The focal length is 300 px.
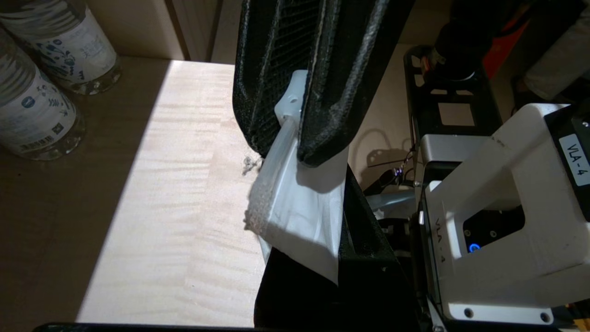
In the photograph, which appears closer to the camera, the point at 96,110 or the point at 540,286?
the point at 540,286

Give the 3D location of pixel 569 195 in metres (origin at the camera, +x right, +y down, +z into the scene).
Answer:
(0.194, 0.018, 0.211)

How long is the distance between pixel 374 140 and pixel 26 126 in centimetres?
112.0

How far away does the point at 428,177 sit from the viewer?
477 mm

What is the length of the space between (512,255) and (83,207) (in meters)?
0.393

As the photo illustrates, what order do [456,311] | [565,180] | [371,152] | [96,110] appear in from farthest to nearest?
1. [371,152]
2. [456,311]
3. [96,110]
4. [565,180]

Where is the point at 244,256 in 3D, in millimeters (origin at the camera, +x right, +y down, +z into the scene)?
(-46, 75, 262)

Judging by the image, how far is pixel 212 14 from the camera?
1.438 m

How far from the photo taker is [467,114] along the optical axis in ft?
1.721

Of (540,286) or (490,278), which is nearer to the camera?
(540,286)

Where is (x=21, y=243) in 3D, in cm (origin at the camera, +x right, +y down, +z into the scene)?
(-23.9, 6.4, 25.8)

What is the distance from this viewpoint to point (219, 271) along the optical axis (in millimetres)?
255

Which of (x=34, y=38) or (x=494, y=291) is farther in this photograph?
(x=494, y=291)

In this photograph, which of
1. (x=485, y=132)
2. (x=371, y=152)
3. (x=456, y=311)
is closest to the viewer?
(x=456, y=311)

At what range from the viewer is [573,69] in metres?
1.174

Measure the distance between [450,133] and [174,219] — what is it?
0.446m

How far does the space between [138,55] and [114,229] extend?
0.219m

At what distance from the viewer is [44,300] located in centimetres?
23.8

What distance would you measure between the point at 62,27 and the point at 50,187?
0.484ft

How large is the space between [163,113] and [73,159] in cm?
9.7

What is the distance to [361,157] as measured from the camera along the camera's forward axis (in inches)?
46.54

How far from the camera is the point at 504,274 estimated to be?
0.910 feet

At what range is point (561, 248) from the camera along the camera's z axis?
21.6cm
